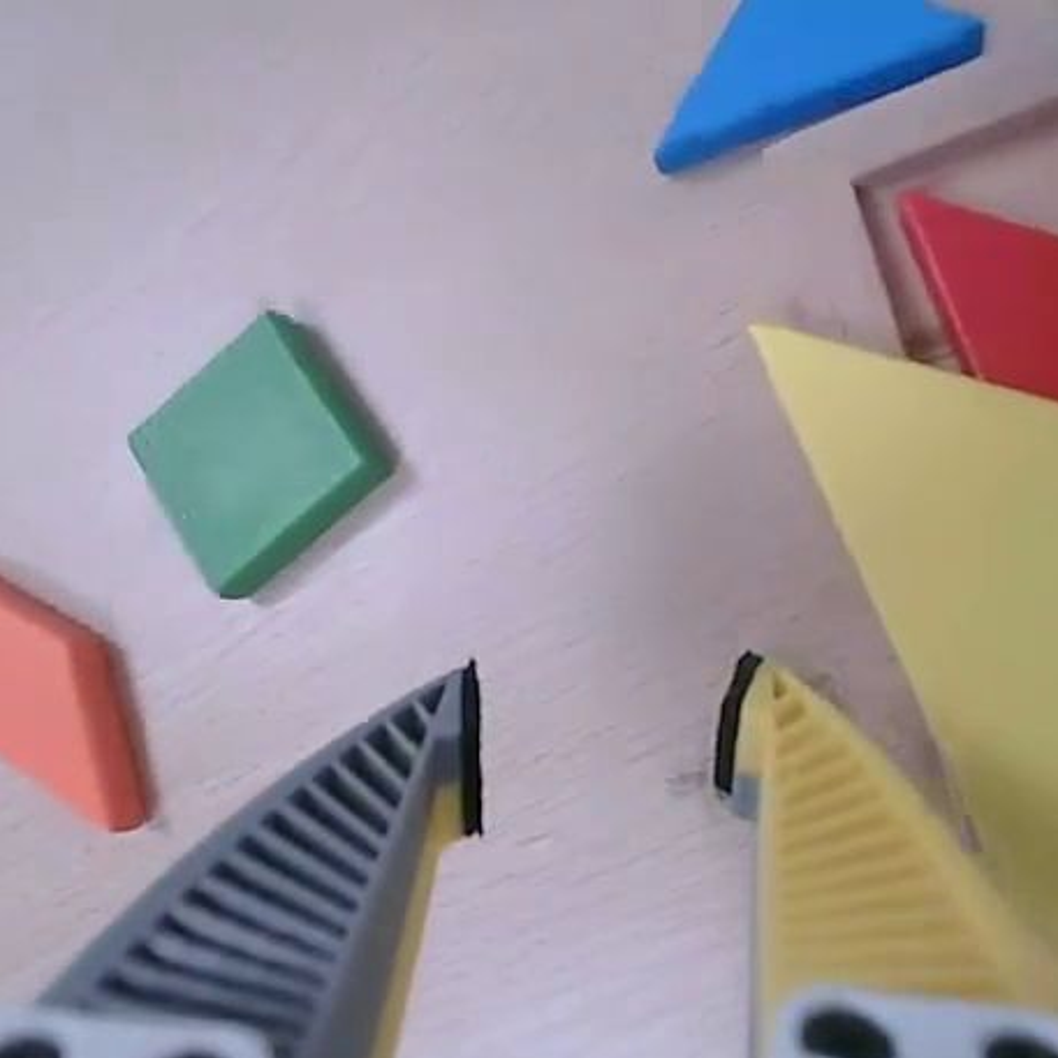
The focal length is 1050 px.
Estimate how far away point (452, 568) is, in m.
0.170
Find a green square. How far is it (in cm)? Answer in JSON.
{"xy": [258, 450], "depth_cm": 17.6}
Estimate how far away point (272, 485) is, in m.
0.174
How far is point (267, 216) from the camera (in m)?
0.190
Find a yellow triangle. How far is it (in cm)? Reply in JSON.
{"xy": [1040, 605], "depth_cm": 13.7}
